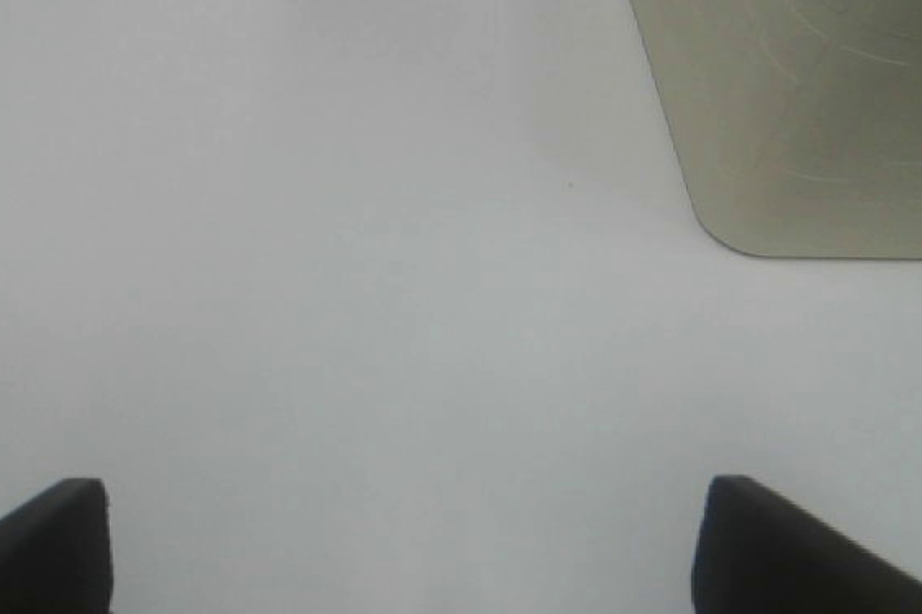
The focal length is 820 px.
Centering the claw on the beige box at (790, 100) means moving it 16.6 cm right and 3.6 cm up.
